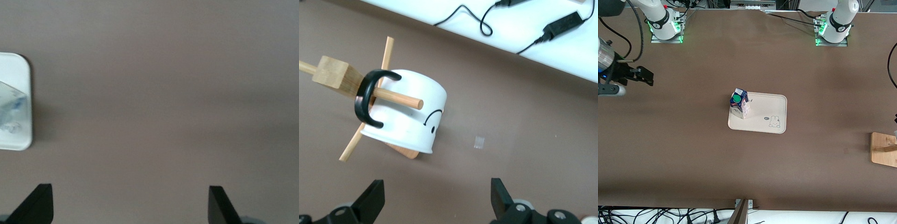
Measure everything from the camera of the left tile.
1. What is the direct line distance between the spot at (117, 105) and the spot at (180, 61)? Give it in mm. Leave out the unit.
166
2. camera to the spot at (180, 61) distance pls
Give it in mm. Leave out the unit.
545
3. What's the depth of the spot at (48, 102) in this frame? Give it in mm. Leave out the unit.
585
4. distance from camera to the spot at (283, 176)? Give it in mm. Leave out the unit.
602
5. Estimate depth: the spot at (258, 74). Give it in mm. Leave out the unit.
543
